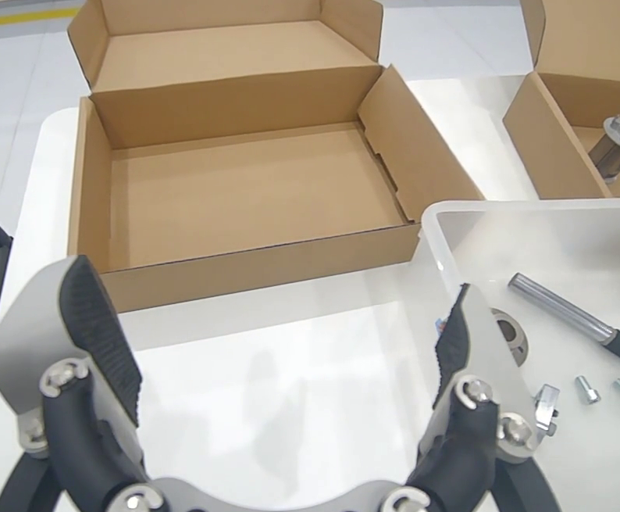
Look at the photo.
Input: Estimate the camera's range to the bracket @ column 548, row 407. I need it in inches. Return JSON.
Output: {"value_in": 12}
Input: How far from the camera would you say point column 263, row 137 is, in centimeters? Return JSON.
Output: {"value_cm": 44}
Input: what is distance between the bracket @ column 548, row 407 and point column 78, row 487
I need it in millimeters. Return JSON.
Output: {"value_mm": 334}
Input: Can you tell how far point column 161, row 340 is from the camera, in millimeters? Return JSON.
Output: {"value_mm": 288}
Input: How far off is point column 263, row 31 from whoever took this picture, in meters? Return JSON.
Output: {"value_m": 0.51}
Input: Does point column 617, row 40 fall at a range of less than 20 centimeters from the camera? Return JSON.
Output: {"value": false}
